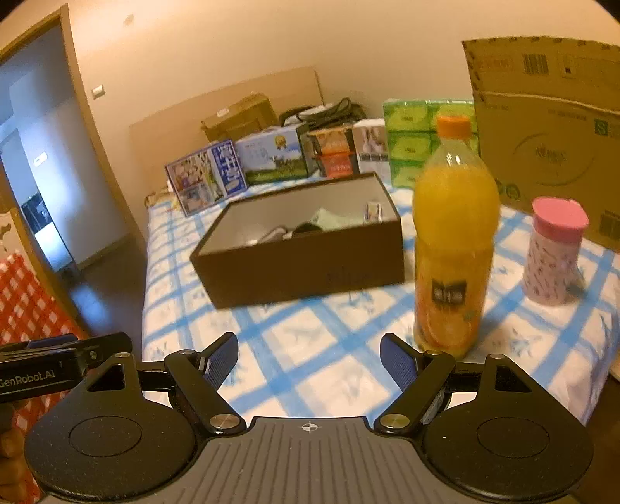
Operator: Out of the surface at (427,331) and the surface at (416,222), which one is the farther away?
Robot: surface at (427,331)
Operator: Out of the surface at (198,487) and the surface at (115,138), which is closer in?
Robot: surface at (198,487)
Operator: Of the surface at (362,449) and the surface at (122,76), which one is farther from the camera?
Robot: surface at (122,76)
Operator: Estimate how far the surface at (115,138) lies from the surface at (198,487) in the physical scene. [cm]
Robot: 200.8
